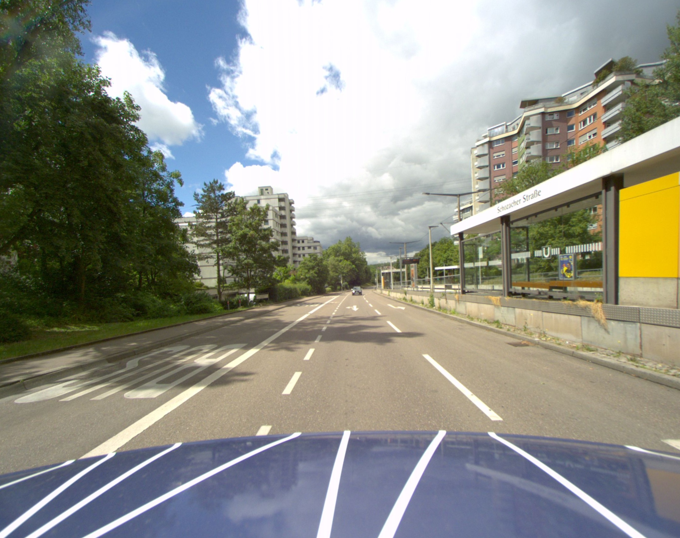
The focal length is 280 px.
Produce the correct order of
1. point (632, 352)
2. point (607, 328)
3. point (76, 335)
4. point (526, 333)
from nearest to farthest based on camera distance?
point (632, 352) → point (607, 328) → point (526, 333) → point (76, 335)

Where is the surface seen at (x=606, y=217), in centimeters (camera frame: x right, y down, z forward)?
(498, -94, 521)

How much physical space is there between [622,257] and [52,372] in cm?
1127

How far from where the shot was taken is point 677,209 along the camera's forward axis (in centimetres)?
407

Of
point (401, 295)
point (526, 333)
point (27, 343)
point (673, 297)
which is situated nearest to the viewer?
point (673, 297)

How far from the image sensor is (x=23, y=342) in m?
8.61

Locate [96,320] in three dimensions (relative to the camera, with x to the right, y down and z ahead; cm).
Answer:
(-1202, 260, 1412)

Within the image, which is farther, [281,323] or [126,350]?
[281,323]

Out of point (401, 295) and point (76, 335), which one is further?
point (401, 295)

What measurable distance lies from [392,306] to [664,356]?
16800 mm

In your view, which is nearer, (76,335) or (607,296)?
(607,296)

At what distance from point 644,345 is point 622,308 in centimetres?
70

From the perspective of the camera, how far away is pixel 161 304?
18.9 m

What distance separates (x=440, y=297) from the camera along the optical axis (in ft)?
49.7

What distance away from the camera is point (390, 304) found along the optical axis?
2344cm

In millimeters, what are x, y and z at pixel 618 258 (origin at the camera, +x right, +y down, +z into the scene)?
(5071, -180, 5013)

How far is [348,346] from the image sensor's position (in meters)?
7.65

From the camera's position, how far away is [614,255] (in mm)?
5061

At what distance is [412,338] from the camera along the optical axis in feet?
27.6

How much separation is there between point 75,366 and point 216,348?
2.97 metres

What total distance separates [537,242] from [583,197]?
32334 millimetres

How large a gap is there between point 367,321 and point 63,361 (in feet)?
32.3

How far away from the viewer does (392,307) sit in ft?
67.1
